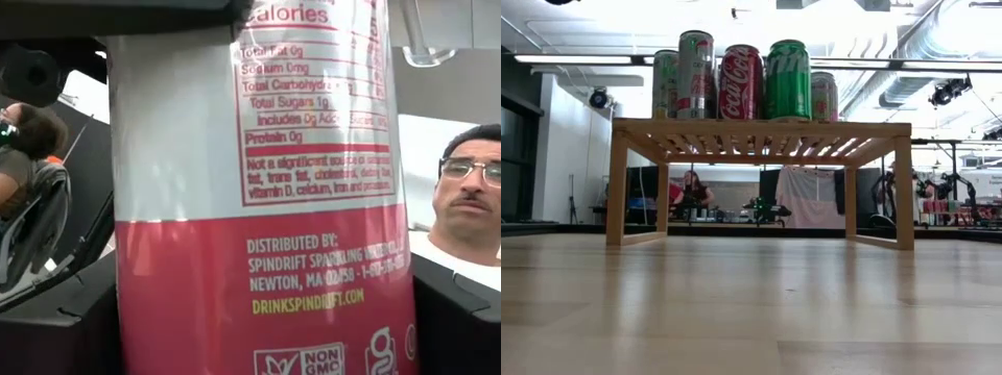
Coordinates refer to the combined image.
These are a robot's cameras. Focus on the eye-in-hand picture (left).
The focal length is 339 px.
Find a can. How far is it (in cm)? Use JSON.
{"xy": [266, 198], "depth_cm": 6.0}
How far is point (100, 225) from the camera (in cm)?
64.1
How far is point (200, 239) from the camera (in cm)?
6.0
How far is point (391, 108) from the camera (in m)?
0.072
